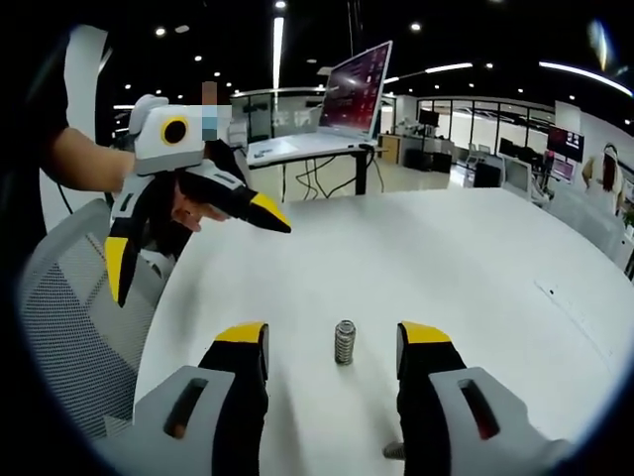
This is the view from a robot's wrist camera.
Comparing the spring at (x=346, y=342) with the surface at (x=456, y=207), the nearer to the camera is the spring at (x=346, y=342).
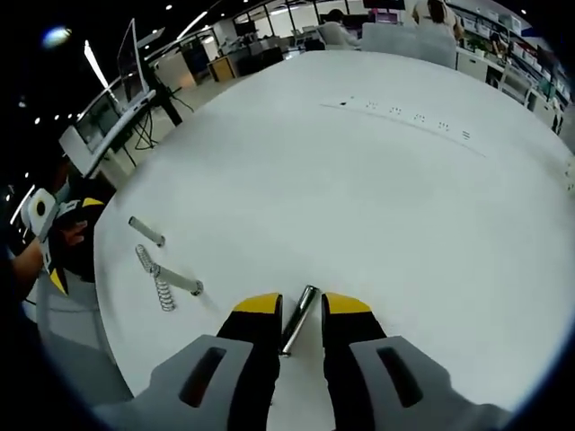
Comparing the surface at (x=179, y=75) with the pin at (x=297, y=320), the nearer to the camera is the pin at (x=297, y=320).
